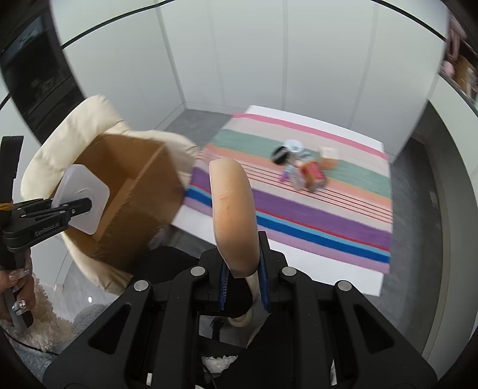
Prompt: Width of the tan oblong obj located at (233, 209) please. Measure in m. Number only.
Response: 0.018

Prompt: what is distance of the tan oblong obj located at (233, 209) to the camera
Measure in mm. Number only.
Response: 73

